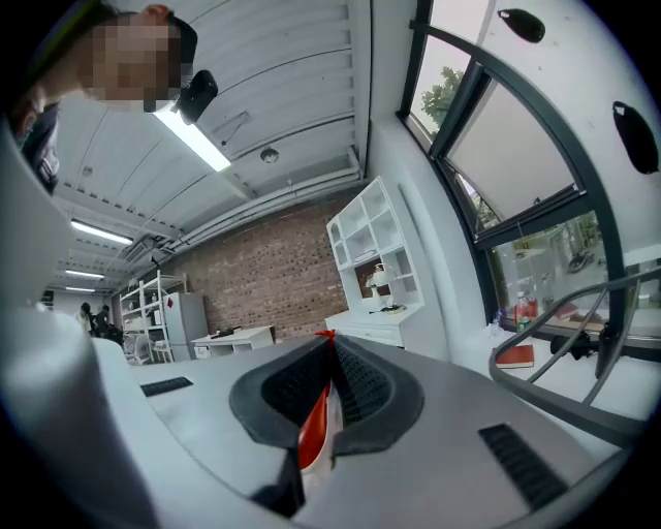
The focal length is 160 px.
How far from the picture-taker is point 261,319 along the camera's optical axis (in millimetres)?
2286

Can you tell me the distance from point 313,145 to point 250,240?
1.82 m

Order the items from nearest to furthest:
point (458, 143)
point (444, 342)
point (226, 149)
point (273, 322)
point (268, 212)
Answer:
point (458, 143) → point (444, 342) → point (226, 149) → point (273, 322) → point (268, 212)

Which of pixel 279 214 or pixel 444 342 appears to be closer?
pixel 444 342

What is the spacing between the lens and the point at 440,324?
3.644 feet

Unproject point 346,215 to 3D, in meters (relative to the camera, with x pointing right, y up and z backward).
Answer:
(0.189, 0.525, -1.864)

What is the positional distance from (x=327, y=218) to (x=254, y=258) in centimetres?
138.3

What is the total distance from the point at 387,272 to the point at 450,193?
0.83m

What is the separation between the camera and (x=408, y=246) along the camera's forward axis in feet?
3.81

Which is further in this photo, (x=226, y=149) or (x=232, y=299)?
(x=232, y=299)

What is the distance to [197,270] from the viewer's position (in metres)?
2.64

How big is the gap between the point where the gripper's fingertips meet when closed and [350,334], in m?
1.36

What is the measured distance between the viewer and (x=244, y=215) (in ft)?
7.59

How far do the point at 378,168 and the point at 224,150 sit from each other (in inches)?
76.10

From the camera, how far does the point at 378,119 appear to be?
4.218 ft

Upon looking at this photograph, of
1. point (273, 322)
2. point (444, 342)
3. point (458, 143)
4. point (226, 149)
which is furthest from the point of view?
point (273, 322)

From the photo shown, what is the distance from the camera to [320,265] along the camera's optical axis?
2.30m

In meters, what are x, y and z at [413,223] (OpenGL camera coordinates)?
(0.757, 0.320, -1.326)

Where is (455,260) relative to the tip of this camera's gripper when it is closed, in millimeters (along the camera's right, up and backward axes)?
(928, 36, -874)

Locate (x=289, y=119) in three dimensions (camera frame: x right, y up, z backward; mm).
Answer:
(-460, 1555, -1384)

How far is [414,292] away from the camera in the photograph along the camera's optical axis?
1.33m

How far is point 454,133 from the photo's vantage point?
77.0cm

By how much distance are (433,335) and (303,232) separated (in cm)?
211.4

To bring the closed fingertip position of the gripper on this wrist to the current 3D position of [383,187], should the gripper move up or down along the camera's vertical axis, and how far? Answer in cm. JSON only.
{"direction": "up", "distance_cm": 67.6}

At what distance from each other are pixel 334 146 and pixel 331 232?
4.143 feet

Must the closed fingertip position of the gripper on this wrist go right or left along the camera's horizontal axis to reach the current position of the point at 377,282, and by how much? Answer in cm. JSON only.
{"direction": "right", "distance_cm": 38.4}
